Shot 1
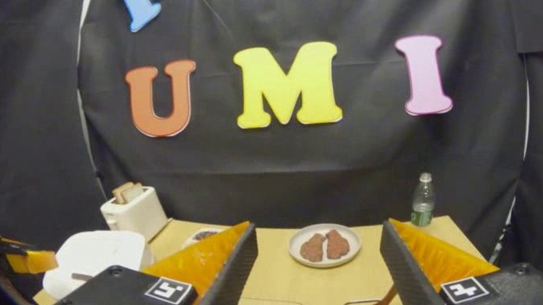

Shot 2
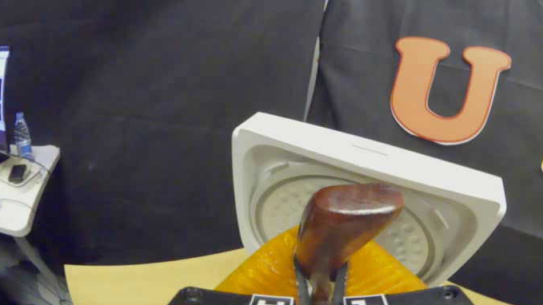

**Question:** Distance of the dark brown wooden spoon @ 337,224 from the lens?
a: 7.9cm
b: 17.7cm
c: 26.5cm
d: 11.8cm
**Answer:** a

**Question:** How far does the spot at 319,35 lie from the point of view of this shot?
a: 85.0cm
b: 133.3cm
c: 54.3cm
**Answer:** a

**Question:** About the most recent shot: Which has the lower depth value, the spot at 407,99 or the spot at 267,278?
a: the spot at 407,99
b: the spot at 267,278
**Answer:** b

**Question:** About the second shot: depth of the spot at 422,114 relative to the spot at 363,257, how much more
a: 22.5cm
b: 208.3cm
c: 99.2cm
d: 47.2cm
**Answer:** d

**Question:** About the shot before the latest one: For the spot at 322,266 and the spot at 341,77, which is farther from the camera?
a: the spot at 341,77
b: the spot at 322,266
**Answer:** a

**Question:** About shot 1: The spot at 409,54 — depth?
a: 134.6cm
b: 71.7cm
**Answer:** b

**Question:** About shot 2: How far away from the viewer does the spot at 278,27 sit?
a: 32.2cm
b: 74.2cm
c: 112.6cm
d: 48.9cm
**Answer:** b

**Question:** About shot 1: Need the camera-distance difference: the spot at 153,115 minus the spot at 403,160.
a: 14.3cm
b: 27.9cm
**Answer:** a

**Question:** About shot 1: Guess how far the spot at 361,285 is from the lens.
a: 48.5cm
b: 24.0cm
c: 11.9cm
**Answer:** a

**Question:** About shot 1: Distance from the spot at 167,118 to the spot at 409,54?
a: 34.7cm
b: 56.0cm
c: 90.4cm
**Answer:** c

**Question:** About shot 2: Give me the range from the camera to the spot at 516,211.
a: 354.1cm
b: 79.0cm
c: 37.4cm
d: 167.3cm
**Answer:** c

